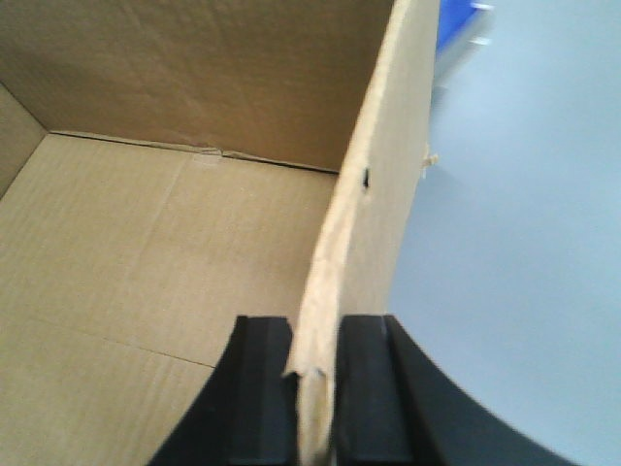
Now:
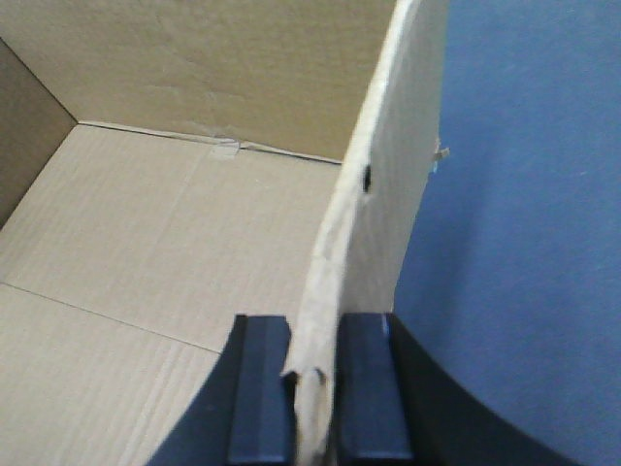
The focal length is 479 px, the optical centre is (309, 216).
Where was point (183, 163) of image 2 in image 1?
[168, 172]
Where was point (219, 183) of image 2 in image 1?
[207, 191]
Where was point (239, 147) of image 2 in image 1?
[221, 155]
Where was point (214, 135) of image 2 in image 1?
[196, 144]
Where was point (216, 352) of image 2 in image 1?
[208, 365]
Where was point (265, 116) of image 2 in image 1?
[253, 124]
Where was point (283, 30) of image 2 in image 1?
[276, 38]
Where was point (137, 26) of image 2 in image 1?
[121, 34]
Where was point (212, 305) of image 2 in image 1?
[206, 317]
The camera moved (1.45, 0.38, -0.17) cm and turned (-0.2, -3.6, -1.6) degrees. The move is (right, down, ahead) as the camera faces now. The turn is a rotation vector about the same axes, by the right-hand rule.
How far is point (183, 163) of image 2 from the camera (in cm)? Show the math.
In image 1: (168, 172)
Lens distortion: small
Without the rotation = (168, 172) rotated by (0.2, 3.6, 1.6) degrees = (201, 168)
Parallax in x = 201 − 183 = 18 px
Pixels from centre = 201 − 309 = -108 px
Depth = (focal length × move right − pixels from centre × move ahead) / parallax = (479 × 1.45 − (-108) × (-0.17)) / 18 = (694.55 − 18.36) / 18 = 676.19 / 18 = 37.6 cm
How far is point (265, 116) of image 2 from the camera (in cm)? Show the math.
In image 1: (253, 124)
Lens distortion: small
Without the rotation = (253, 124) rotated by (0.2, 3.6, 1.6) degrees = (286, 122)
Parallax in x = 286 − 265 = 21 px
Pixels from centre = 286 − 309 = -23 px
Depth = (focal length × move right − pixels from centre × move ahead) / parallax = (479 × 1.45 − (-23) × (-0.17)) / 21 = (694.55 − 3.91) / 21 = 690.64 / 21 = 32.9 cm
